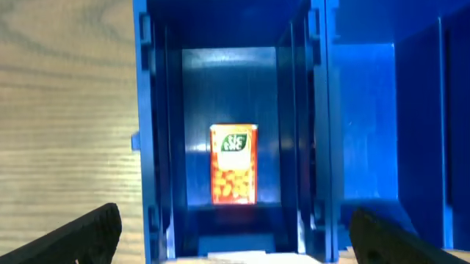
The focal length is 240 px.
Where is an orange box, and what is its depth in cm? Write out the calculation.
Position in the image: (233, 138)
Opposite edges: (233, 124), (233, 203)
Size in the image = 203 − 124 = 79 px
Real size ≈ 5.8 cm
Depth = focal length × real size / size in the image = 240 × 5.8 / 79 = 17.6 cm
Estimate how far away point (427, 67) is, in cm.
16.8
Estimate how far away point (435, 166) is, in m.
0.165
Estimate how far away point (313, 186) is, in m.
0.130
